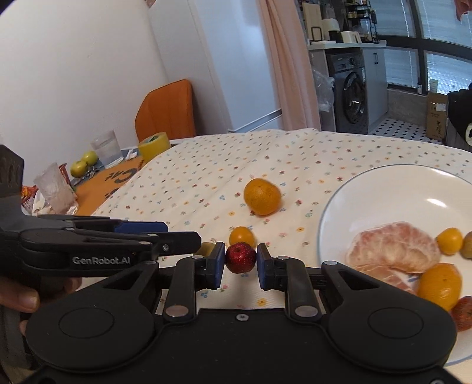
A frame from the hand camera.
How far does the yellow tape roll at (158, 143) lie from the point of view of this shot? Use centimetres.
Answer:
Somewhere near 49.1 cm.
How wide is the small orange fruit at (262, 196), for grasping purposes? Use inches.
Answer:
I'd estimate 1.7 in.
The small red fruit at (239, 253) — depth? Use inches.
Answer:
Looks like 5.1 in.
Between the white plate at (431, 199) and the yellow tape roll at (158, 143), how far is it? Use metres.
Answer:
Close to 0.532 m.
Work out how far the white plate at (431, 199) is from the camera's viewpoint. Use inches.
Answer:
Close to 6.7 in.
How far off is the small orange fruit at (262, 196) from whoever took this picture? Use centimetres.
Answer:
About 23.8 cm from the camera.
